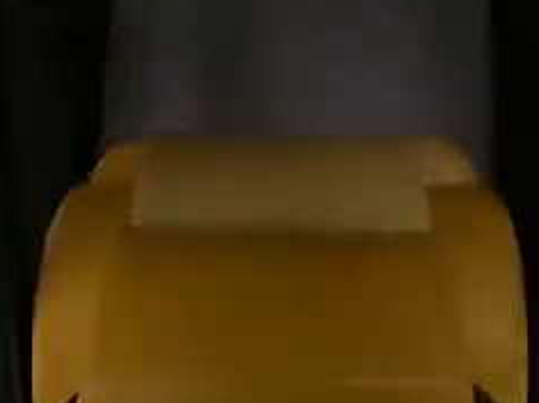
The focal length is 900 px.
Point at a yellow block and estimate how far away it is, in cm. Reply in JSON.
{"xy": [276, 317], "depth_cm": 7.9}
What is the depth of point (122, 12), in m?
0.150
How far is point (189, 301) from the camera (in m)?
0.081
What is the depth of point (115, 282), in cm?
8.5
